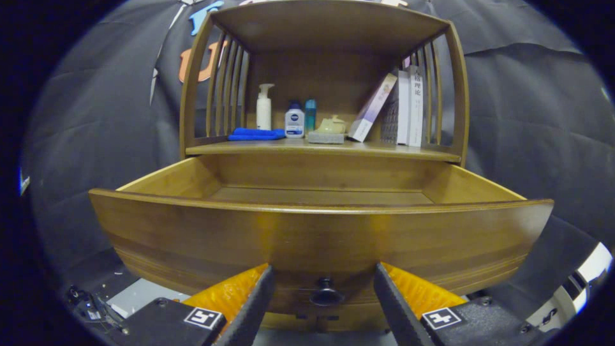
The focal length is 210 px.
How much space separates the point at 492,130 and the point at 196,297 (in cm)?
106.4

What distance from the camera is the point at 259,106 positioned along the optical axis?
0.59 meters

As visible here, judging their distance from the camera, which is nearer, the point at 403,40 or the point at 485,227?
the point at 485,227

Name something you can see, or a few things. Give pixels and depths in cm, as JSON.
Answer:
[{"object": "knob", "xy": [326, 292], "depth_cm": 12.1}, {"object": "countertop", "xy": [357, 148], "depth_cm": 35.6}, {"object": "pulled-out drawer", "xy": [319, 233], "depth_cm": 12.6}]

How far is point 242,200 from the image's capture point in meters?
0.40

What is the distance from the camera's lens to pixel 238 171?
45.8 centimetres

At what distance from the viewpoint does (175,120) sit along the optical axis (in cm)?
99.9

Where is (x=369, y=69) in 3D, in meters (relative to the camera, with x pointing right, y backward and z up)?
(0.206, -0.607, 0.421)

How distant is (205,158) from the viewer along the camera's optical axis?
0.39m

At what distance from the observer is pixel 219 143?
47.0 centimetres

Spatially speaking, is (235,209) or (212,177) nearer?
(235,209)

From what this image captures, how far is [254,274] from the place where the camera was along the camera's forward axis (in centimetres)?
11.9

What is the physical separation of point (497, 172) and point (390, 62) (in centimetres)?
69.5

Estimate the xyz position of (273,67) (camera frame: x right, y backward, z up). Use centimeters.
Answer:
(-12.8, -62.7, 42.5)

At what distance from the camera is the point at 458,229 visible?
11.9cm

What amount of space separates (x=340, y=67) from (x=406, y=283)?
2.357 ft

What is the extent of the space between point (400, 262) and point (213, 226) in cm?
14.2
